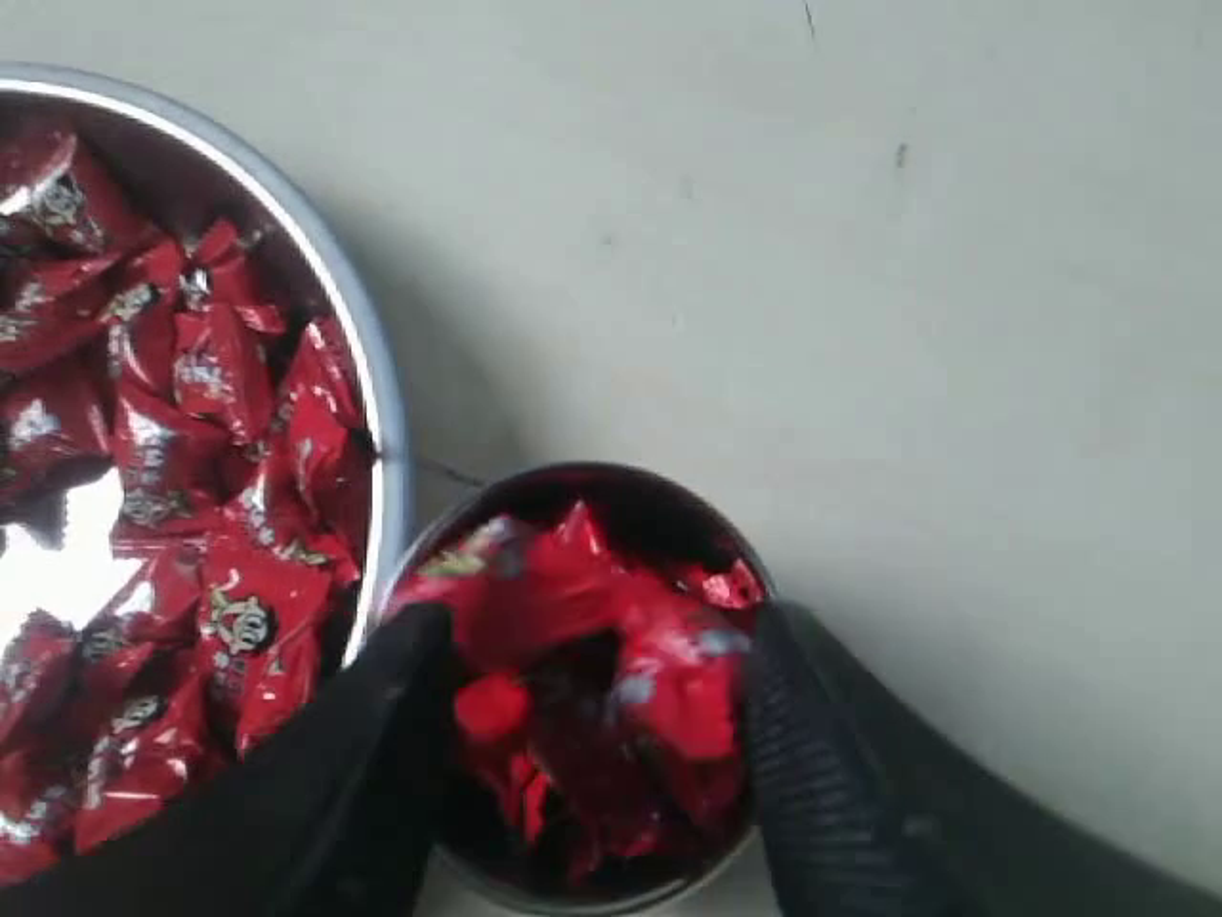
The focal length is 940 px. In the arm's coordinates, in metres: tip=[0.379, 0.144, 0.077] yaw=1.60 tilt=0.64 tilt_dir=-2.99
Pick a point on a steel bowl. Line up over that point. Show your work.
Steel bowl: pixel (184, 170)
Spot straight below the gripper: (613, 671)
Error right in the image ≈ -0.110 m
Error up in the image ≈ 0.118 m
Image right, in the arm's axes = (cos(yaw), sin(yaw)) = (cos(1.60), sin(1.60)) = (-0.029, 1.000)
Image up, in the arm's axes = (-sin(yaw), cos(yaw)) = (-1.000, -0.029)
Move = error right · image right + error up · image up = -0.110 · (-0.029, 1.000) + 0.118 · (-1.000, -0.029) = (-0.115, -0.113) m
New position = tip + move = (0.379, 0.144) + (-0.115, -0.113) = (0.264, 0.031) m
Distance to move = √((-0.115)² + (-0.113)²) = 0.161 m
Lined up before moving (within 0.02 m)? 0.161 ≥ 0.02, so no
